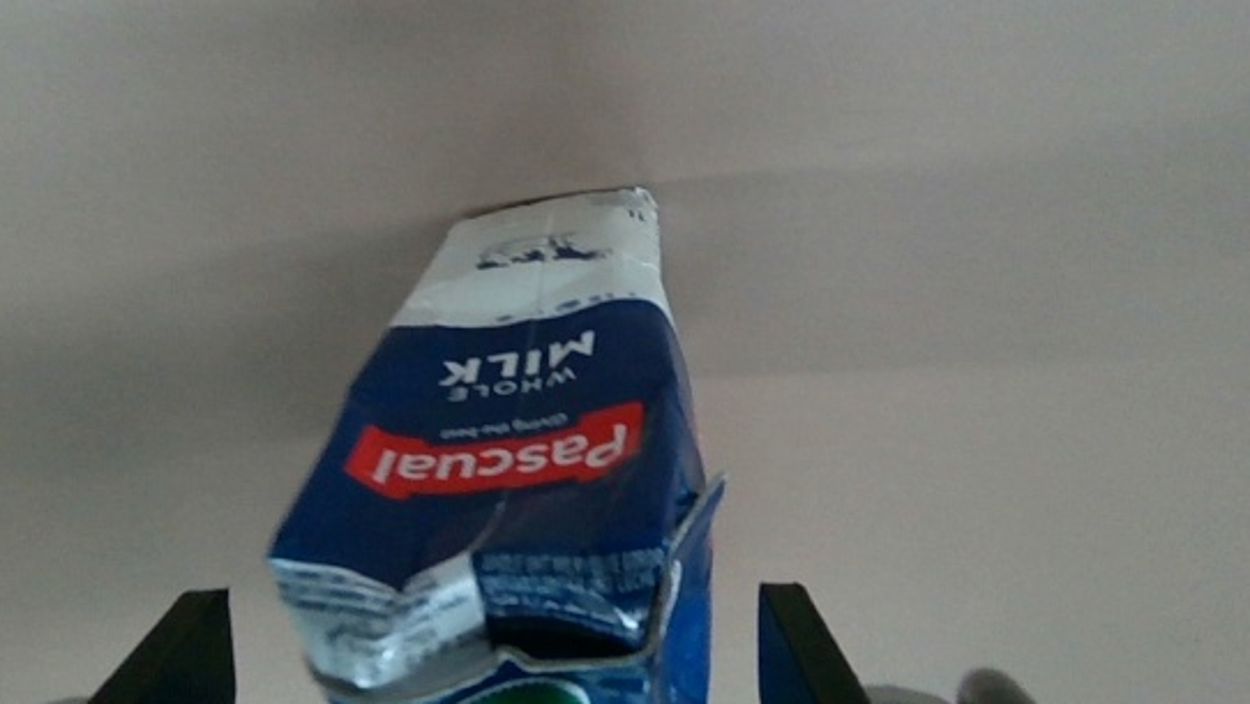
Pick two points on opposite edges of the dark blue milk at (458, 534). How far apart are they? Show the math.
True span: about 7.8 cm
Opposite edges: (272, 579), (705, 475)
Span in the image = sqrt((705 - 272)^2 + (579 - 475)^2) = 445 px
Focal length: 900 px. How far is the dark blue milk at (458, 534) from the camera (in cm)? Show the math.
Distance from the camera = focal length * true span / span in the image = 900 * 7.8 / 445 = 15.8 cm
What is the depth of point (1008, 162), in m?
0.299
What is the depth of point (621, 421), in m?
0.170
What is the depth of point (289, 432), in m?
0.369
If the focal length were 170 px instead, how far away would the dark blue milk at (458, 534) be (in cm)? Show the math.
Distance from the camera = focal length * true span / span in the image = 170 * 7.8 / 445 = 3.0 cm
